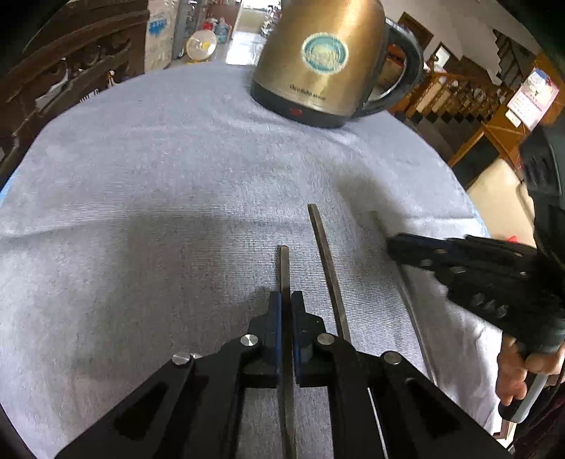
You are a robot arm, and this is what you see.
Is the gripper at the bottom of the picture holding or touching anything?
It seems to be closing on a thin stick

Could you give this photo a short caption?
A black gripper reaches for thin sticks on a cloth-covered table, with a kettle standing behind them.

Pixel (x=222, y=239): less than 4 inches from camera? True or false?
false

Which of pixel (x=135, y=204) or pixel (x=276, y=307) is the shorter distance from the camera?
pixel (x=276, y=307)

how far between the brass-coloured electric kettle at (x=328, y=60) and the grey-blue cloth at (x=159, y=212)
about 9 inches

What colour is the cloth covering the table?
Grey-blue

